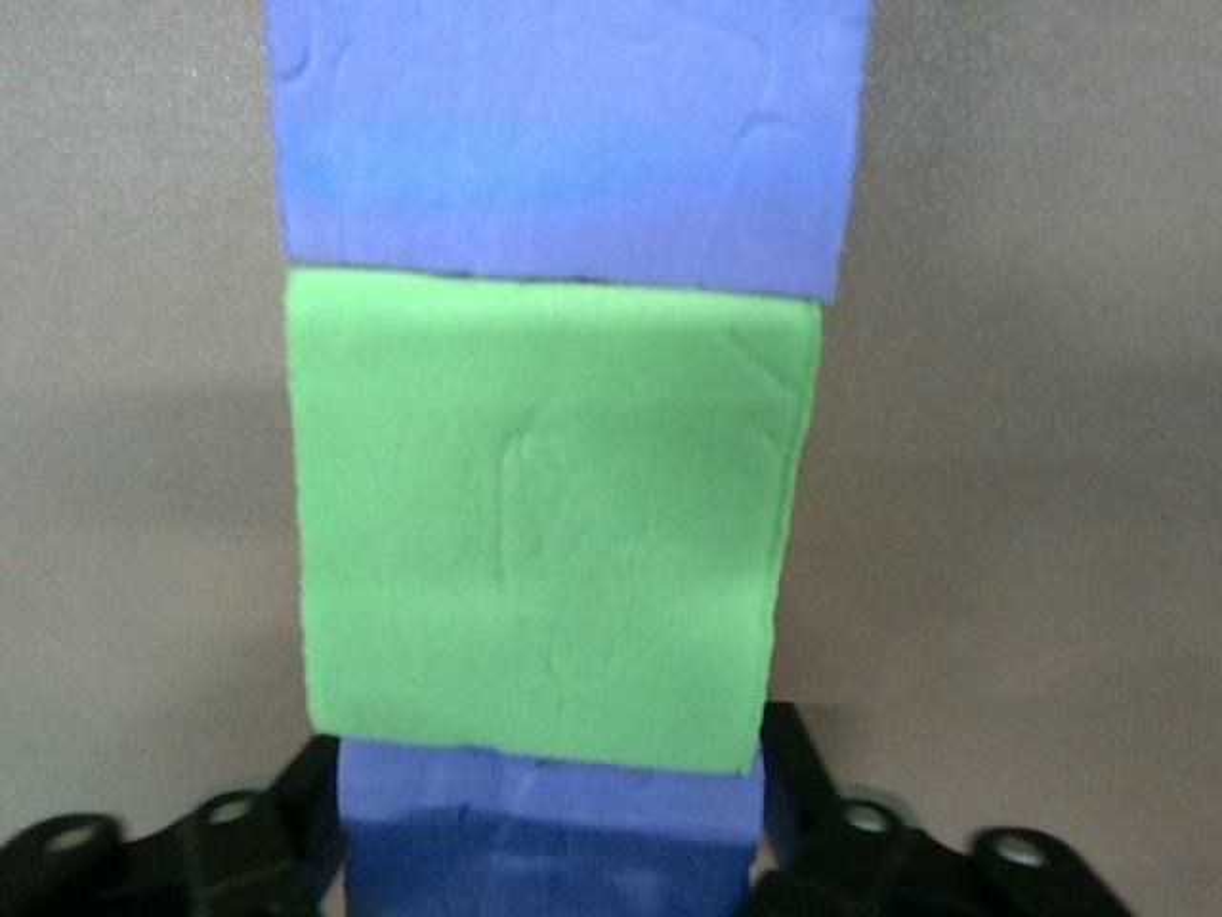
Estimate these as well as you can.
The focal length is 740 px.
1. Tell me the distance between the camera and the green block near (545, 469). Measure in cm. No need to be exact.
The camera sees the green block near (545, 469) at a depth of 8 centimetres.
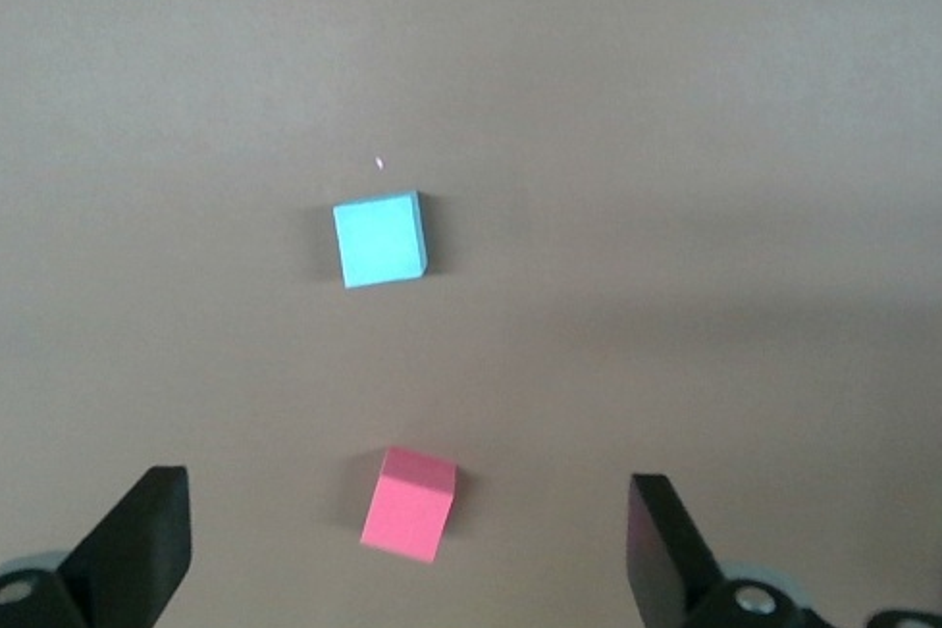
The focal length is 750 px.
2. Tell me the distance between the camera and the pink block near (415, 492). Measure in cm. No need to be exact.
The camera sees the pink block near (415, 492) at a depth of 59 centimetres.
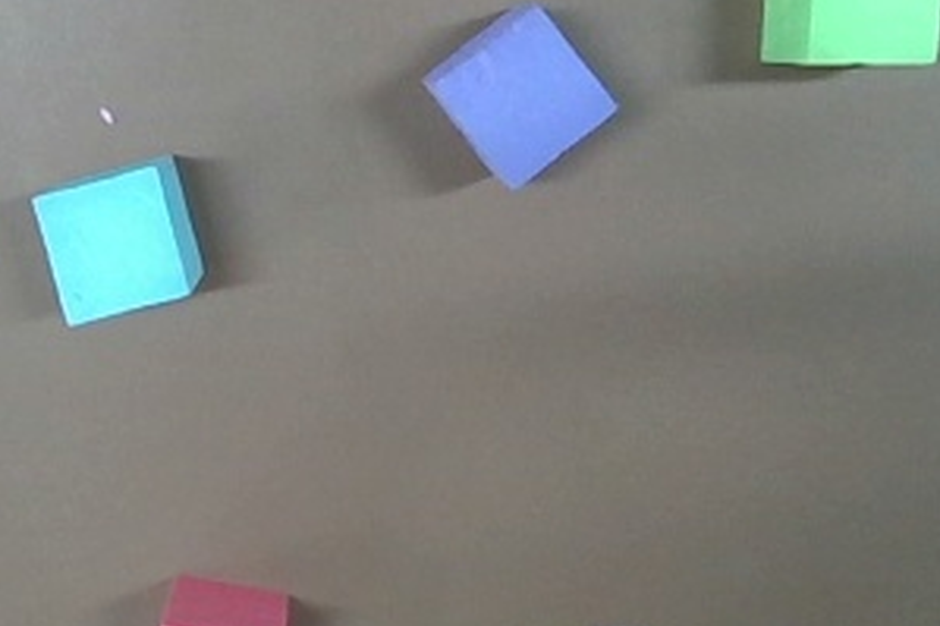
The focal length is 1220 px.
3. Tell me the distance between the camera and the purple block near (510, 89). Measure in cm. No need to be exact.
The camera sees the purple block near (510, 89) at a depth of 54 centimetres.
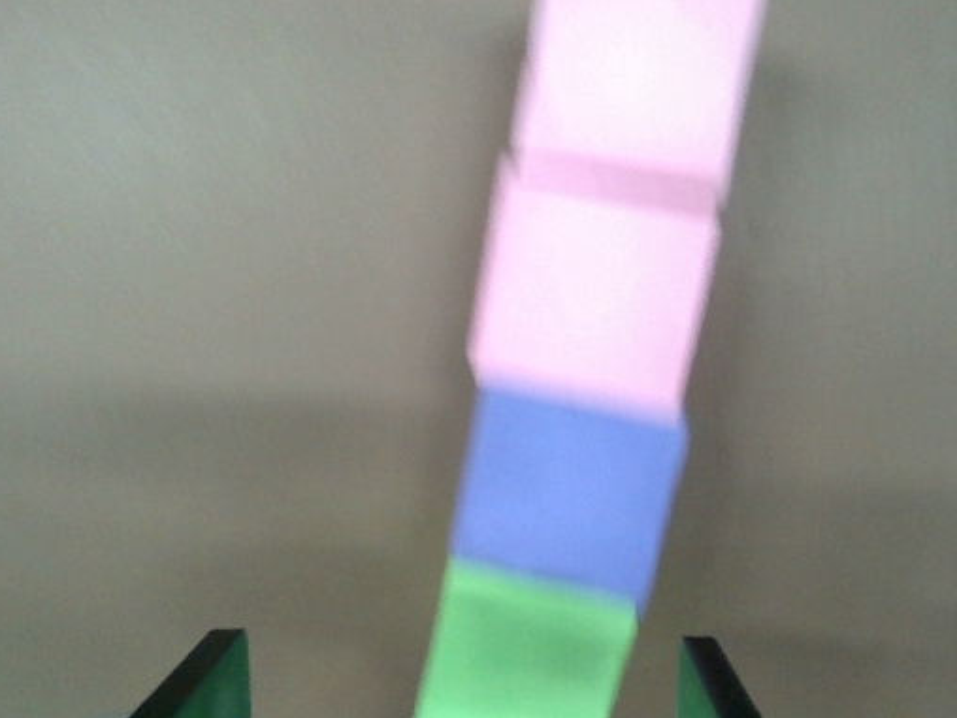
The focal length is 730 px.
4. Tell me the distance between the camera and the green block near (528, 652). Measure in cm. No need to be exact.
The camera sees the green block near (528, 652) at a depth of 22 centimetres.
